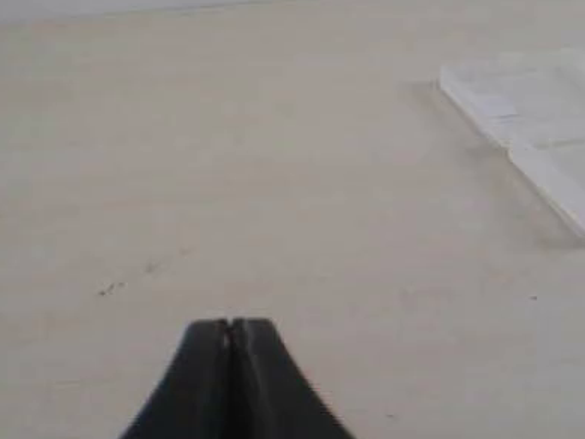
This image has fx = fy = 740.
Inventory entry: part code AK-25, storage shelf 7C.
<question>Please tell me the depth of the matte cream counter at (44, 181) as seen from the camera.</question>
<answer>It's roughly 44.6 centimeters from the lens.</answer>
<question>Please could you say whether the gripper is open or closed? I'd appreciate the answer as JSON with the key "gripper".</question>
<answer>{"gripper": "closed"}</answer>
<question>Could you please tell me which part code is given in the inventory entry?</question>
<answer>The part code in the entry is AK-25.</answer>
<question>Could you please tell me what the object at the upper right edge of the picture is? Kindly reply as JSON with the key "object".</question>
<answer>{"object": "flat, whitish, see-through plastic case or tray with raised edges"}</answer>
<question>How much distance separates the camera from point (206, 29)?</question>
<answer>62.4 centimeters, roughly.</answer>
<question>Could you estimate how far point (543, 104) is from the camera?</question>
<answer>It's roughly 52.4 centimeters from the lens.</answer>
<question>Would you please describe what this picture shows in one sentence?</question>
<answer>A dark gripper reaches in from the bottom over a pale, wood-like surface with a few small dark marks, and a flat whitish plastic case or tray lies partly in view at the upper right.</answer>
<question>Point (154, 2) — depth?</question>
<answer>Depth: 64.6 centimeters.</answer>
